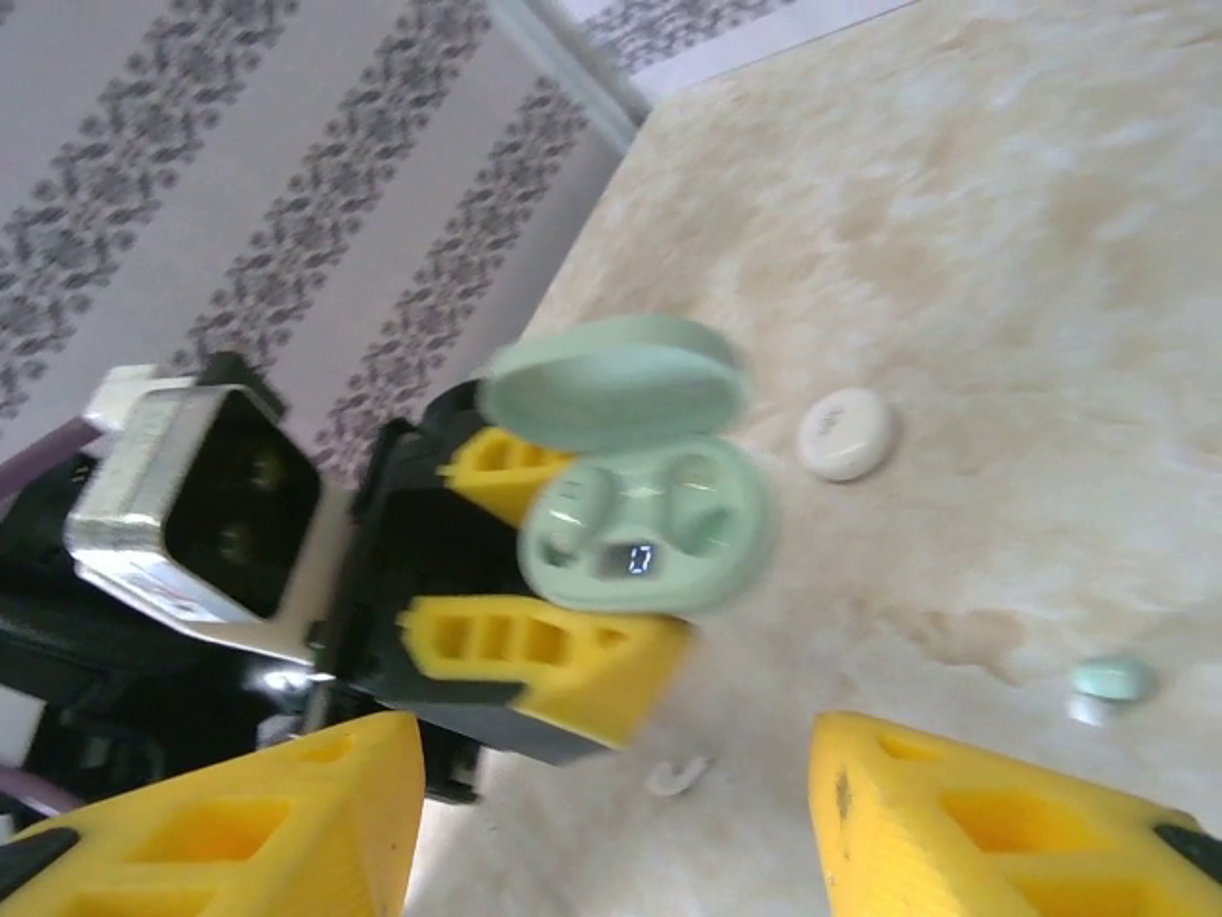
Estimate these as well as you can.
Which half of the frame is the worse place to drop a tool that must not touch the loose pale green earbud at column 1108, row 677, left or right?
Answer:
Right
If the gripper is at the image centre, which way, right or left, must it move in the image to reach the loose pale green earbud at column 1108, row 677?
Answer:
Right
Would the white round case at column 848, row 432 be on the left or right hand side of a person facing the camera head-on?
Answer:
Left
